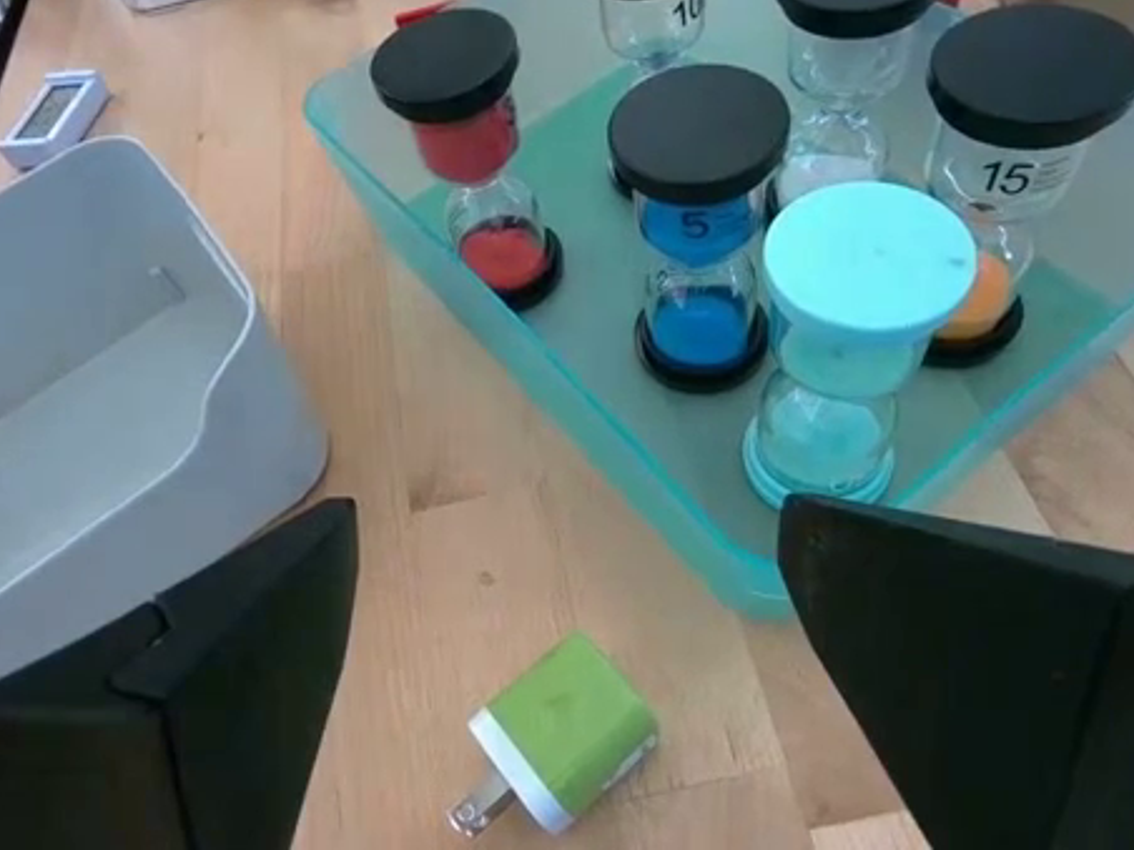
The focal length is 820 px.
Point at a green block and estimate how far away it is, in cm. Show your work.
Location: (558, 730)
Edges: (502, 787), (628, 679)
Span in pixels = sqrt((628 - 502)^2 + (787 - 679)^2) = 166 px
Real span: about 4.0 cm
Depth = focal length * real span / span in pixels = 820 * 4.0 / 166 = 19.8 cm
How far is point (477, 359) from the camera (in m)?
0.310
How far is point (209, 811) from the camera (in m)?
0.065
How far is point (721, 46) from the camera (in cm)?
37.0
